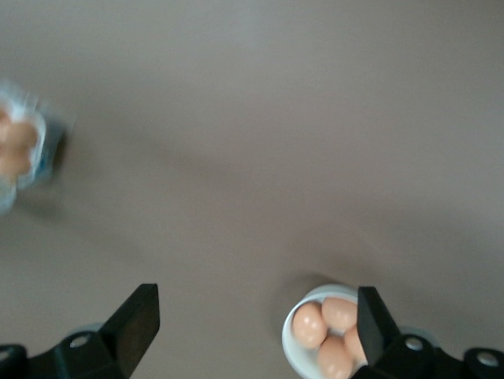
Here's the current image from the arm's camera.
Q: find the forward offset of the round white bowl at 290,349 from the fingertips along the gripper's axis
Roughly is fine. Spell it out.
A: twenty-two centimetres
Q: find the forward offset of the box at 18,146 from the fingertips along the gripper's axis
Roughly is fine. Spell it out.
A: twenty-seven centimetres
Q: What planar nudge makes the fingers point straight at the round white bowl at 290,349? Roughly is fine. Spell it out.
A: right by two centimetres and down by eighteen centimetres
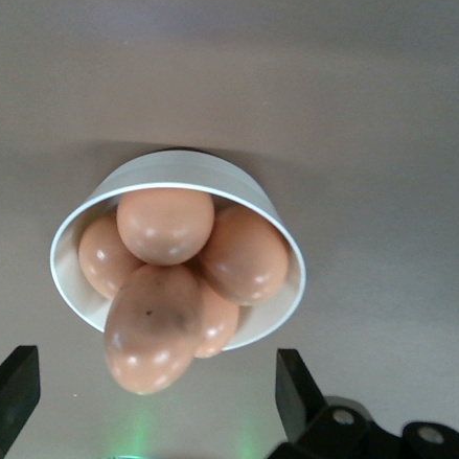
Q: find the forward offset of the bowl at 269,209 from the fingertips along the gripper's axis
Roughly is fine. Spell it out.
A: two centimetres
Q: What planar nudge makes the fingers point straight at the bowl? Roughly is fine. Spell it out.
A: right by five centimetres and up by six centimetres
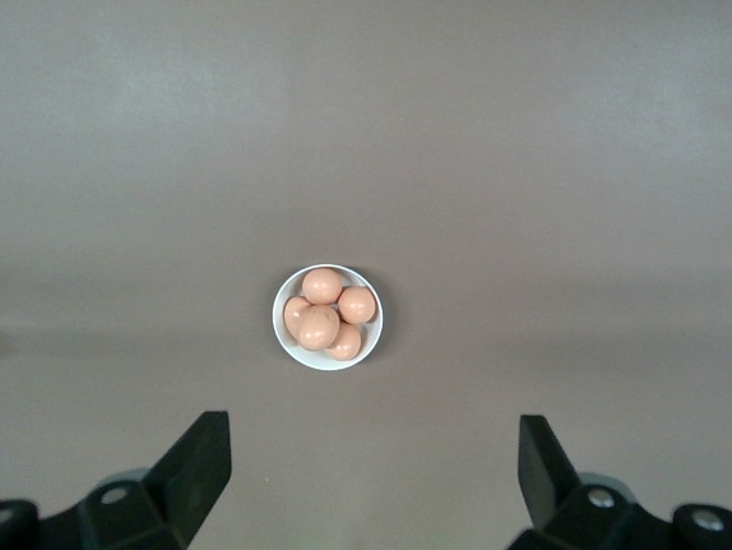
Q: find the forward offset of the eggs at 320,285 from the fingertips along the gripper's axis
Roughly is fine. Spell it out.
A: thirty-six centimetres
